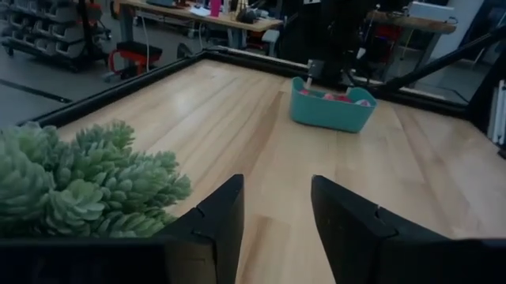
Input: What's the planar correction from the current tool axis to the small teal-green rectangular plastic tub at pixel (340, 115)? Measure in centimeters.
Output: 14.2 centimeters right; 5.3 centimeters down.
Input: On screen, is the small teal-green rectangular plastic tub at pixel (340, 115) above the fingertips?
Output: Yes.
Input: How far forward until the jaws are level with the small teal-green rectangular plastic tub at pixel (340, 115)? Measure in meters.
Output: Approx. 0.352 meters.
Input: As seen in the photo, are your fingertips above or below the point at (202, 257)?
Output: Above.
